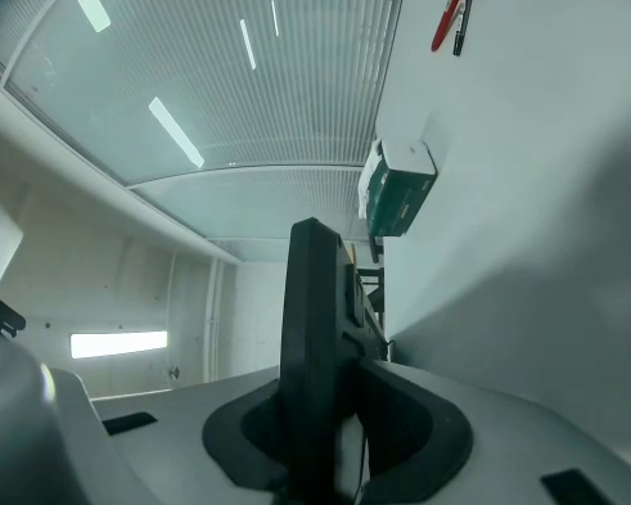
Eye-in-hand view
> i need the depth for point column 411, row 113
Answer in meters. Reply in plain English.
That's 0.326 meters.
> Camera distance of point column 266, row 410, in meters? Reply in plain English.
Point column 266, row 410 sits about 0.061 meters away.
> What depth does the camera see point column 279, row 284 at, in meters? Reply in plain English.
3.076 meters or so.
